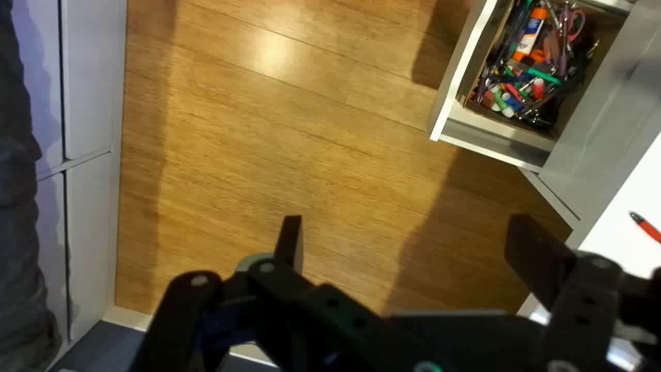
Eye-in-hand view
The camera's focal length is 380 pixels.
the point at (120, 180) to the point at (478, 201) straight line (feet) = 4.4
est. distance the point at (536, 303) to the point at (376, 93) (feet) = 2.6
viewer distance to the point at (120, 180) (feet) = 4.8
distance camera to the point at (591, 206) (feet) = 1.8
